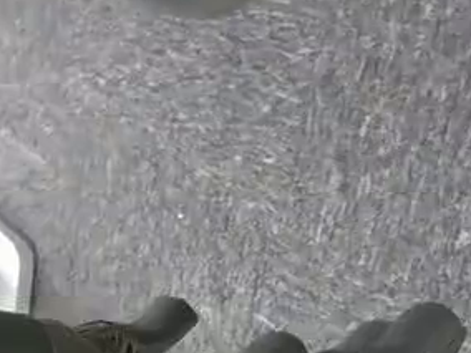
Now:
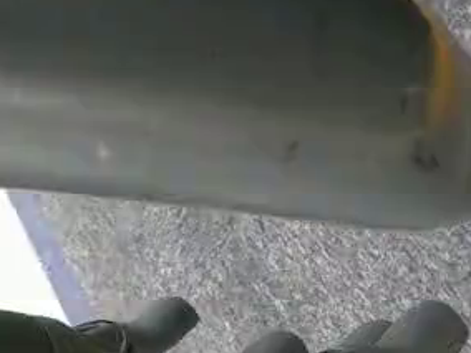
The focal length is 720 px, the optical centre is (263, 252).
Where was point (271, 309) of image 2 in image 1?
out of view
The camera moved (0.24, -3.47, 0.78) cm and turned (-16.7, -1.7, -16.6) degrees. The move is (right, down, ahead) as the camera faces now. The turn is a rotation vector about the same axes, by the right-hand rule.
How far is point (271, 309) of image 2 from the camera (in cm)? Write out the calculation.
In image 1: out of view, so can't triangulate
Depth by eye ≈ 86.8 cm
